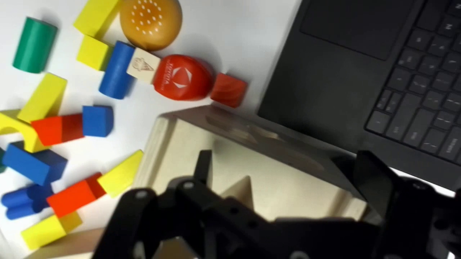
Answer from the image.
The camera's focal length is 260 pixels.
With respect to the red apple-like toy, where is the lid in depth from the camera: closer or farther?
=> closer
The lid is the destination. Which way should the red apple-like toy be pushed: left or right?
=> right
In image coordinates, must the red apple-like toy move up or down to reach the lid?
=> down
